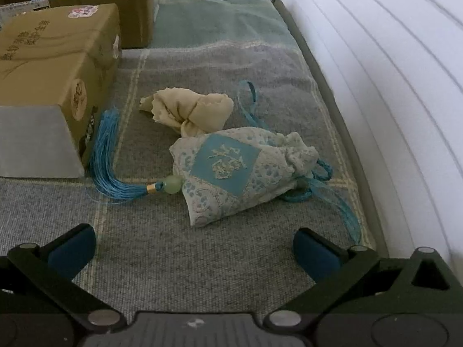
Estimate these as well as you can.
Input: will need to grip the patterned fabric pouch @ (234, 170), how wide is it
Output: ~0.042 m
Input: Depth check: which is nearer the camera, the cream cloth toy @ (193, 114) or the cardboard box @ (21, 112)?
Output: The cardboard box
